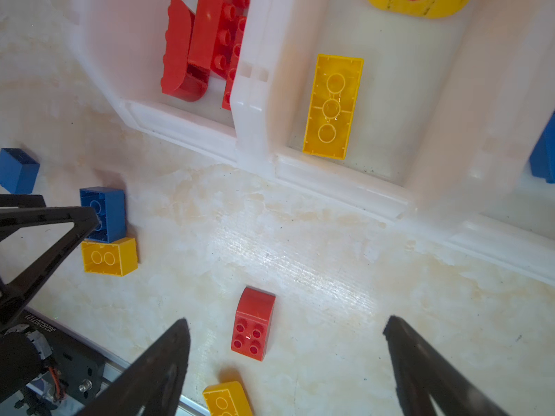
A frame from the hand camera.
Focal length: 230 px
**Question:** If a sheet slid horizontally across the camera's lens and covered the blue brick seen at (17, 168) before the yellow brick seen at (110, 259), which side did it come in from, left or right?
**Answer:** left

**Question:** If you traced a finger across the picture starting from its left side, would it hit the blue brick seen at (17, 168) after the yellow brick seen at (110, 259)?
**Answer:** no

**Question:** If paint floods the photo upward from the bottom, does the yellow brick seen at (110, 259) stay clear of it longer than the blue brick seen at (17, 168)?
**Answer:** no

